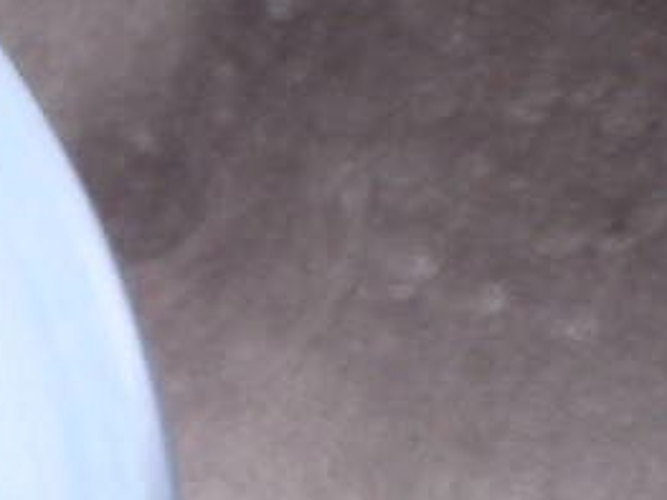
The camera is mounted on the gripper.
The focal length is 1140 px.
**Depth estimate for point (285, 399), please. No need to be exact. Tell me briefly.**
Estimated at 14 inches.

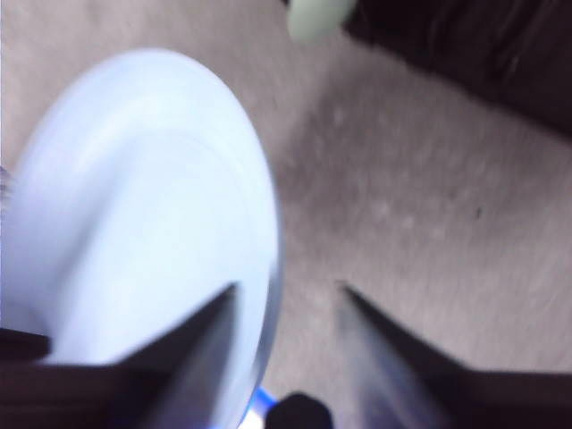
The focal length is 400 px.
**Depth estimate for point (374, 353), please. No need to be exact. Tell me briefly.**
Estimated at 4 inches.

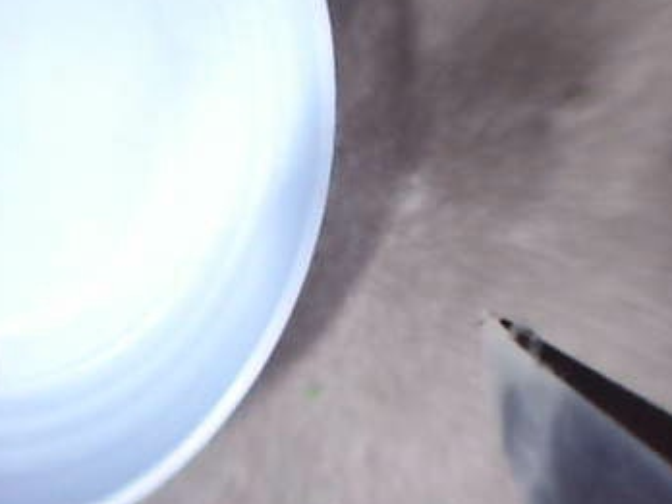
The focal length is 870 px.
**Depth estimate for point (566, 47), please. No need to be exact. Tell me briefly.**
Estimated at 7 inches.

